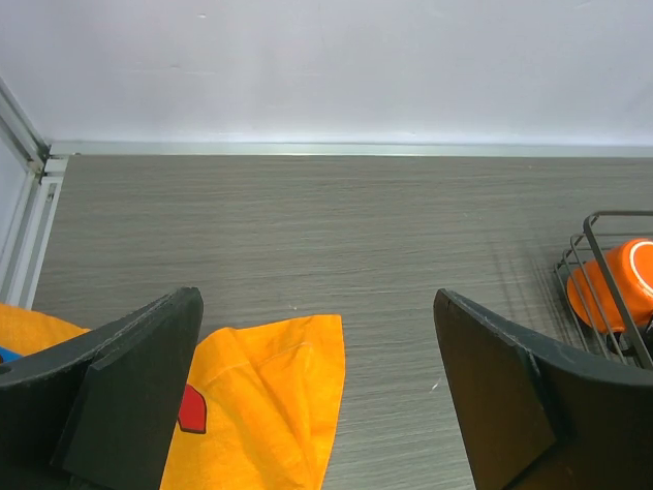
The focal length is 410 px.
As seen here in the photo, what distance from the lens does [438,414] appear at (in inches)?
16.73

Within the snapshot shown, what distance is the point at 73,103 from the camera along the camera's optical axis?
507mm

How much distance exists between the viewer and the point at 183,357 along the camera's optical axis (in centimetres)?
12.9

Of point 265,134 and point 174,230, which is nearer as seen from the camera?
point 174,230

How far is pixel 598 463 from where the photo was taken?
6.5cm

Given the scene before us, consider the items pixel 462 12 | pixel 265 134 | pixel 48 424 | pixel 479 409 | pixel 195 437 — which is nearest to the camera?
pixel 48 424

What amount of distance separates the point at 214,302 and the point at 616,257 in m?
0.440

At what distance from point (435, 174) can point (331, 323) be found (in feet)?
0.921

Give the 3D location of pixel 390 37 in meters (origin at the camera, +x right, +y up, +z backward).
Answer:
(0.074, 0.242, -0.473)

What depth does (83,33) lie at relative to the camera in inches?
16.94

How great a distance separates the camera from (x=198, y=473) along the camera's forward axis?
273mm

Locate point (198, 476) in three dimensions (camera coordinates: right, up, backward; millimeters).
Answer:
(-87, -157, -272)

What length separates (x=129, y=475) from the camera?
94 millimetres

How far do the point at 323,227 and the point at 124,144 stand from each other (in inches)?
11.92

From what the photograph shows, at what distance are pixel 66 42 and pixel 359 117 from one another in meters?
0.359

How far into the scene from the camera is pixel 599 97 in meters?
0.592

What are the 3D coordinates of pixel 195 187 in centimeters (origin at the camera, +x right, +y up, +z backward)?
(-17.0, 7.4, -52.7)

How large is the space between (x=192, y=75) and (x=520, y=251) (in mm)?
477

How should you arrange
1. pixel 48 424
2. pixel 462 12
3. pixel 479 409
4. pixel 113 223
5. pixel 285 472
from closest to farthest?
pixel 48 424 → pixel 479 409 → pixel 285 472 → pixel 462 12 → pixel 113 223

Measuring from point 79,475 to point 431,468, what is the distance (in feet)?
1.311

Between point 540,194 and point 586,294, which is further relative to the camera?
point 540,194

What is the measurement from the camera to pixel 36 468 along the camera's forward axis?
66mm

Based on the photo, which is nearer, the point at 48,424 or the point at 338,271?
the point at 48,424
